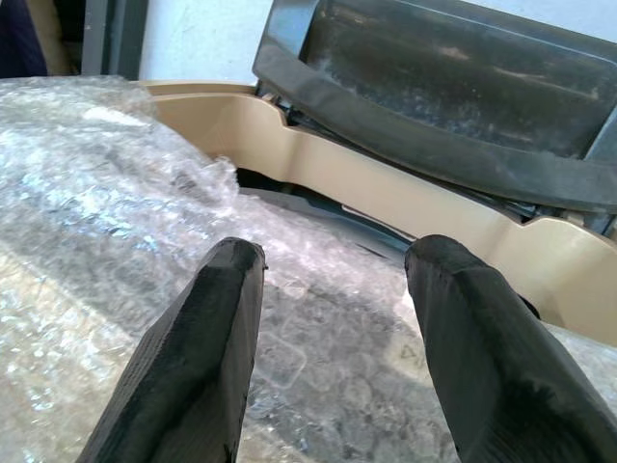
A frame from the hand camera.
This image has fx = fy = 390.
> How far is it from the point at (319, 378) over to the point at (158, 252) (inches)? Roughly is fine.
3 in
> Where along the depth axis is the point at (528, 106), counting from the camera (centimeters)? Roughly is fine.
43 cm
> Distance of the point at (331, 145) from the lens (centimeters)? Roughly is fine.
50 cm
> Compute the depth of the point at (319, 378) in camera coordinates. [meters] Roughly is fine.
0.11 m
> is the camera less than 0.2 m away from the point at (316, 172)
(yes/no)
no
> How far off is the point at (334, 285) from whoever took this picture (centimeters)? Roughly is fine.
13 cm
